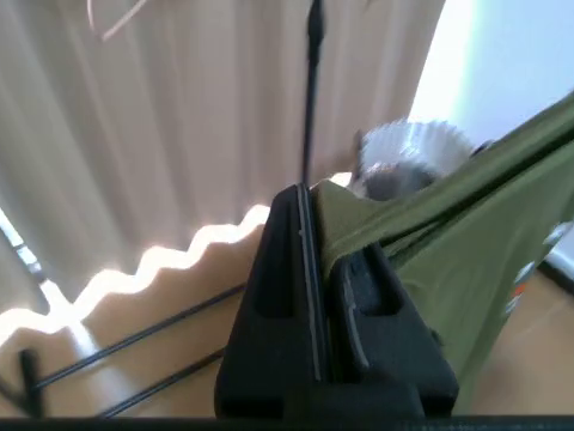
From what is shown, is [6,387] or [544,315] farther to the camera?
[544,315]

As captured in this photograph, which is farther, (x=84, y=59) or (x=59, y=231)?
(x=59, y=231)

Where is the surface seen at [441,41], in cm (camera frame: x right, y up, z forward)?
(52.9, 59.6, 133.0)

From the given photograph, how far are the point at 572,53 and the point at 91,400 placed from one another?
1572 mm

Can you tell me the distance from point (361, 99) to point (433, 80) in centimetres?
31.3

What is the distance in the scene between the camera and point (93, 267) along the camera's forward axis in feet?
3.766

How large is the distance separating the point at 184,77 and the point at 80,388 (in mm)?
846

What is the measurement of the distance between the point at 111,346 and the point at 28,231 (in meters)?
0.386

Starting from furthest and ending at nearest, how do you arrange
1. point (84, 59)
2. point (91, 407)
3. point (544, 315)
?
point (544, 315) → point (91, 407) → point (84, 59)

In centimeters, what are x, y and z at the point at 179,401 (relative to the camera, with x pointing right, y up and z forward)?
(-27.7, -48.1, 100.0)

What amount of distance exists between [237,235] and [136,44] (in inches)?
27.96

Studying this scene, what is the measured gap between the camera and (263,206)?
137.4 centimetres

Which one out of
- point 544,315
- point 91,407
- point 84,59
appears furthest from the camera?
point 544,315

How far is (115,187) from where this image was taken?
39.85 inches

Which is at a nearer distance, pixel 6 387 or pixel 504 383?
pixel 6 387

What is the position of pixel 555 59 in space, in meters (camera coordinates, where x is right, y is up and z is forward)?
(0.752, 0.437, 1.090)

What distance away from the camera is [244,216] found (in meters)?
1.350

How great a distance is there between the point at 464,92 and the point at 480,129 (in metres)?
0.139

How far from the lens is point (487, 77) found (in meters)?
1.261

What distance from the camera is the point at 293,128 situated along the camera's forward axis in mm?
1224

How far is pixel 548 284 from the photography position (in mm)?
1284

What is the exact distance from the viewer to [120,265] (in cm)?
117.4

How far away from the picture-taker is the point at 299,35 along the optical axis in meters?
1.028
